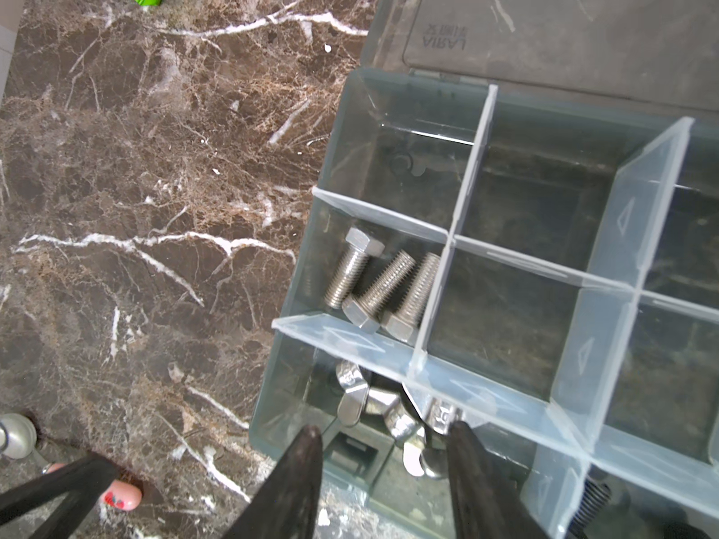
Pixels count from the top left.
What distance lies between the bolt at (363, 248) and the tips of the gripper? About 10.2 cm
